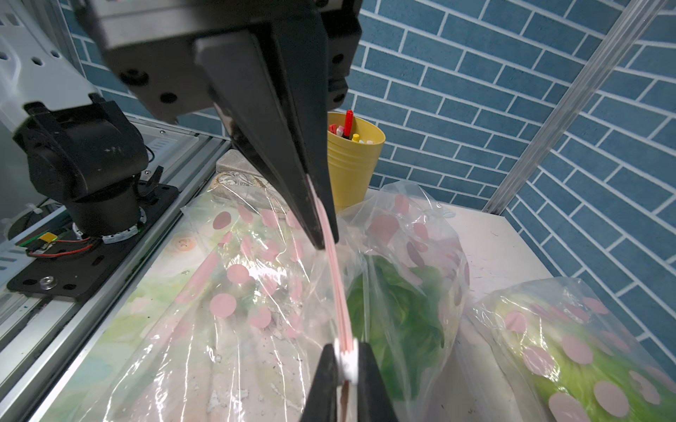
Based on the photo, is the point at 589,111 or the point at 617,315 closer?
the point at 617,315

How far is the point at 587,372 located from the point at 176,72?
1.286 ft

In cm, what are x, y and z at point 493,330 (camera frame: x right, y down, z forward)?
(19.6, 13.5, 30.7)

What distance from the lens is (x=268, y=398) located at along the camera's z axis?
0.755 ft

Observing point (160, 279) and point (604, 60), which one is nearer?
point (160, 279)

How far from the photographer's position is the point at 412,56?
468 mm

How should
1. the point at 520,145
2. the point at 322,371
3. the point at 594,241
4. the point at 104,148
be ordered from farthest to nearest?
the point at 520,145 → the point at 594,241 → the point at 104,148 → the point at 322,371

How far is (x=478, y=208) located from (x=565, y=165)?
8.25 inches

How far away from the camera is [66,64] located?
213 mm

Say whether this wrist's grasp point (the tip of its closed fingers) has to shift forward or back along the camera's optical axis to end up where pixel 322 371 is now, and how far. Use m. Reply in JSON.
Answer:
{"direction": "back", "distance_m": 0.018}

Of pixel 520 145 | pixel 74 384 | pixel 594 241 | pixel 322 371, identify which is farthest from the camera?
pixel 520 145

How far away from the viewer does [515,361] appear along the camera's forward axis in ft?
0.89

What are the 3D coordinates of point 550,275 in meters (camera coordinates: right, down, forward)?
(0.442, 0.111, 0.500)

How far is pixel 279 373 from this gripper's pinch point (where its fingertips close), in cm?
19.4

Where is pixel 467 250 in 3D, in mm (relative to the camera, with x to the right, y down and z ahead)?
(267, 62, 503)

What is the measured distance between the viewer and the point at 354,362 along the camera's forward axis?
85mm

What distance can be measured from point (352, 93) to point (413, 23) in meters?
0.16

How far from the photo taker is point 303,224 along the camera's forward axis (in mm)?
102

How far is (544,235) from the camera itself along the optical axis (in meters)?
0.54

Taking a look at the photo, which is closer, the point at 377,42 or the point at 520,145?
the point at 377,42

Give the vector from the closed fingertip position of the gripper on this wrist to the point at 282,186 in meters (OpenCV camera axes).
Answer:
(-0.025, -0.063, 0.001)

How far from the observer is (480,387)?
292mm

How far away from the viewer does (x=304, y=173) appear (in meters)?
0.09

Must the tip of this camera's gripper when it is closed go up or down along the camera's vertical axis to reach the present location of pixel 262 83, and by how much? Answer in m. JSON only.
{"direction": "up", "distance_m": 0.092}

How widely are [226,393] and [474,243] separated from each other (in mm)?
513

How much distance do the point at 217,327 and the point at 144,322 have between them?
0.07 m

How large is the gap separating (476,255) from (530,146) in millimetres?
304
